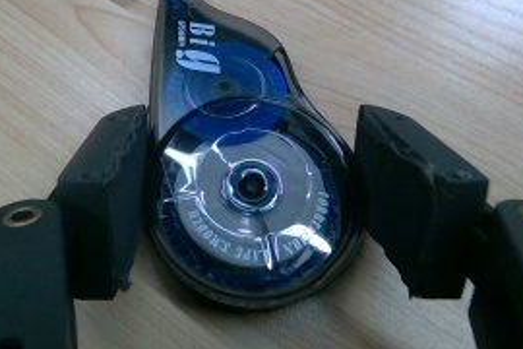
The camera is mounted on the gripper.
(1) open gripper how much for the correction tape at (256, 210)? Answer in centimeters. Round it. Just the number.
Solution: 4
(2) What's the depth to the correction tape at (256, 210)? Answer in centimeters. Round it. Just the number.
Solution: 8
